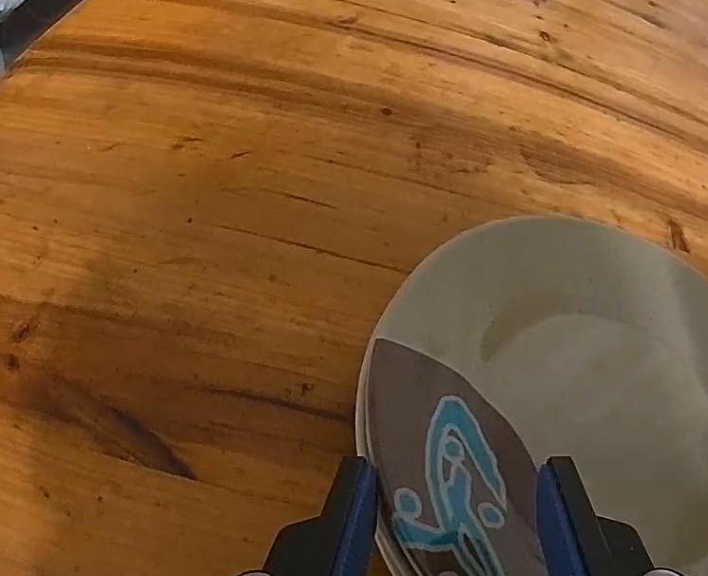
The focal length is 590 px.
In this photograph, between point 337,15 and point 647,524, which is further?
point 337,15

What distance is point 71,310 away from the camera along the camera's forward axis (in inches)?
6.93

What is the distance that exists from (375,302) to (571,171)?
0.12m

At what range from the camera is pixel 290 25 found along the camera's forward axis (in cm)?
29.0

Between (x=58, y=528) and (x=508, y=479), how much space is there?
0.12 meters

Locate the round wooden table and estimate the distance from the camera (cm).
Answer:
(227,144), 22.9 cm

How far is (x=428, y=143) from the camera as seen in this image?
0.25m

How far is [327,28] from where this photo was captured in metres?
0.29

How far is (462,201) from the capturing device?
0.752ft

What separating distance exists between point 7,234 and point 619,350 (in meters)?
0.21

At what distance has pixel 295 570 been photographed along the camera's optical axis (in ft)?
0.27

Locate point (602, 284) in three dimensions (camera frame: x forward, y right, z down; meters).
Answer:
(0.168, 0.076, -0.002)

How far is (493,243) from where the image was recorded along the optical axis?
163 mm

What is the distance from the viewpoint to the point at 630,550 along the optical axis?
7.7cm

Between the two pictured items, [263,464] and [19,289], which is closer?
[263,464]

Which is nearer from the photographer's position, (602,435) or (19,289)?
(602,435)

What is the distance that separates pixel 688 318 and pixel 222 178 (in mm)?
174

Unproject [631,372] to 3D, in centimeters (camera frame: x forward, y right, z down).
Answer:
(15.5, 8.0, 2.4)
